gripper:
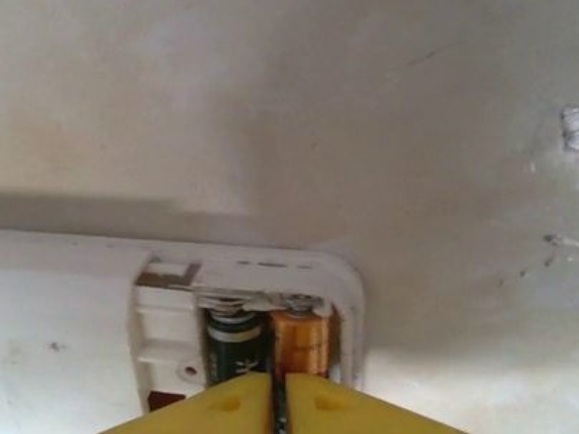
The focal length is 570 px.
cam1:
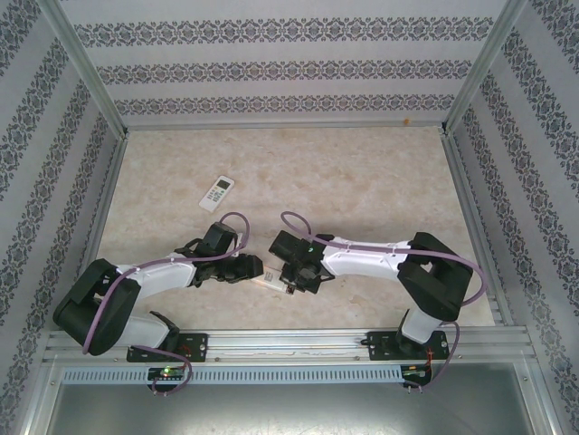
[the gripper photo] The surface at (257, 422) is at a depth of 0.075 m.
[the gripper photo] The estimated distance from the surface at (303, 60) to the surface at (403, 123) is 0.017 m.
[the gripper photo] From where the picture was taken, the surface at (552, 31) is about 0.073 m away.
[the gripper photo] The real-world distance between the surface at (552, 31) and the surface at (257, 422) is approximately 0.064 m.
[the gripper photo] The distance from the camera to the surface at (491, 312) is 0.094 m.
